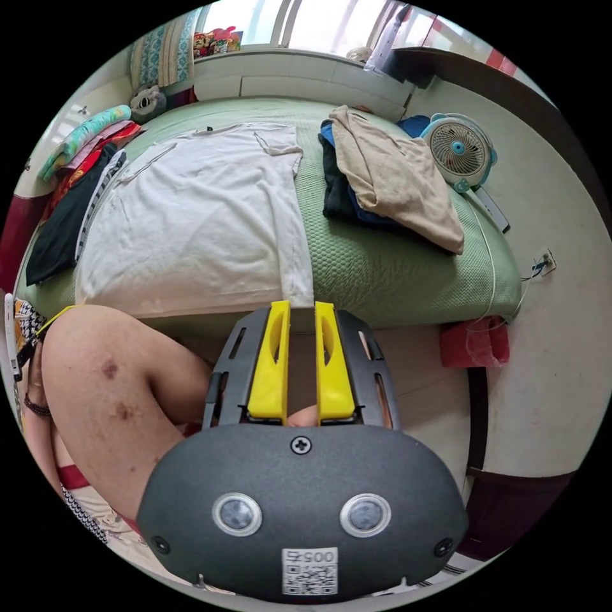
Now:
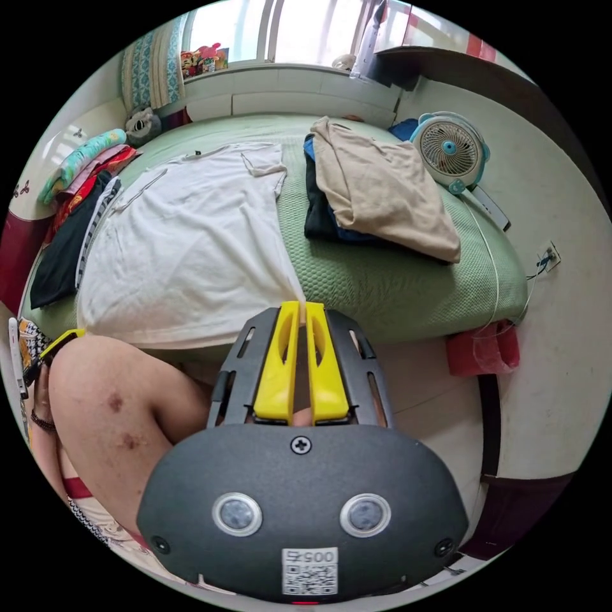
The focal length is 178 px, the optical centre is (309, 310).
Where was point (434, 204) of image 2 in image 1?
[442, 199]
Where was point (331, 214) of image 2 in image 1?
[352, 196]
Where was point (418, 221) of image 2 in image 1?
[429, 212]
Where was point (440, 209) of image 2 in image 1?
[447, 204]
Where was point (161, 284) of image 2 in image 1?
[175, 252]
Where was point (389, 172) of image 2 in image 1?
[405, 164]
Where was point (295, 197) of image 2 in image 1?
[312, 178]
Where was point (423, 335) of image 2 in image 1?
[425, 319]
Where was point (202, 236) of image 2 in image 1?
[220, 206]
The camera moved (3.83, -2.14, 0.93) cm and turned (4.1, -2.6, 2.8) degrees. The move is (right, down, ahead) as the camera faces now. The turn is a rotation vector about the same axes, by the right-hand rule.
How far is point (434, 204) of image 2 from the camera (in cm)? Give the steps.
Same point in image 1: (442, 199)
Lens distortion: too large to triangulate
Estimated depth: about 27.6 cm
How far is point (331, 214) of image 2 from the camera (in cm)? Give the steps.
Same point in image 1: (352, 196)
Lens distortion: too large to triangulate
Estimated depth: about 25.6 cm
